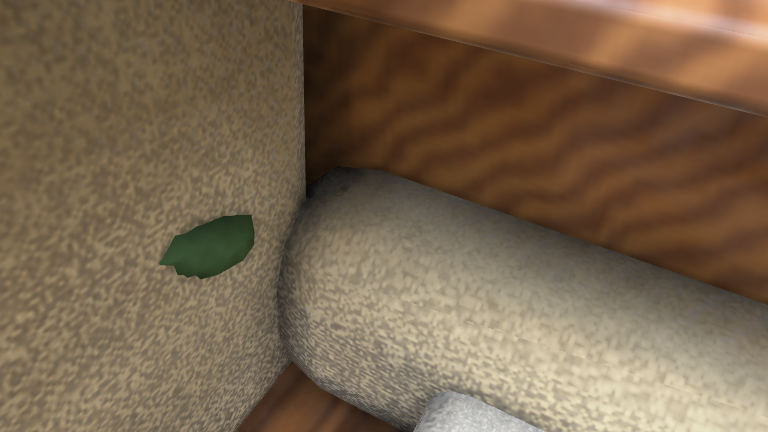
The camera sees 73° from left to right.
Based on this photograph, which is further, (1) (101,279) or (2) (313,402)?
(2) (313,402)

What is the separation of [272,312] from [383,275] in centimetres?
11.2

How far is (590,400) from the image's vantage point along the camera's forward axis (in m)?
0.31

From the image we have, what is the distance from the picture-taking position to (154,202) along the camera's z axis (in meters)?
0.26

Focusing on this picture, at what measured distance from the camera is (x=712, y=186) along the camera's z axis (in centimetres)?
30.2

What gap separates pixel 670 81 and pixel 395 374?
292 mm

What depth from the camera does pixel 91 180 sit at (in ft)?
0.73

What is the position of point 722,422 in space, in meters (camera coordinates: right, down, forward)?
(0.189, 0.115, 0.289)

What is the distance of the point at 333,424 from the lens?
1.509 ft

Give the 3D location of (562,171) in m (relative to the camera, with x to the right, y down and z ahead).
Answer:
(0.118, -0.029, 0.341)

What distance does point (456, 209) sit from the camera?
378 mm

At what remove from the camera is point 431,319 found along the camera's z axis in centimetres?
34.3

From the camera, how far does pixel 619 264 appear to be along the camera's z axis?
0.34 meters

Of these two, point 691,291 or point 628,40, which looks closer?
point 628,40

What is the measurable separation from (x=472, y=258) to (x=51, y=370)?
24.3cm

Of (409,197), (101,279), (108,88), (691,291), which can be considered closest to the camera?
(108,88)

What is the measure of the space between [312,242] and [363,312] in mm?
64

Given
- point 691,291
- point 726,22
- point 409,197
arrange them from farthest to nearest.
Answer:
point 409,197, point 691,291, point 726,22

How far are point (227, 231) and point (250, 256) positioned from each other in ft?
0.17

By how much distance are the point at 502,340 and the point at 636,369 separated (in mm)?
78

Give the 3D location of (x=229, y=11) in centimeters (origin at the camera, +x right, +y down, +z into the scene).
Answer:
(-7.8, -10.3, 26.0)

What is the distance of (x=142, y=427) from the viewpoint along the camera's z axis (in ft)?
1.03

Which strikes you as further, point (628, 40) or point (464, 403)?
point (464, 403)
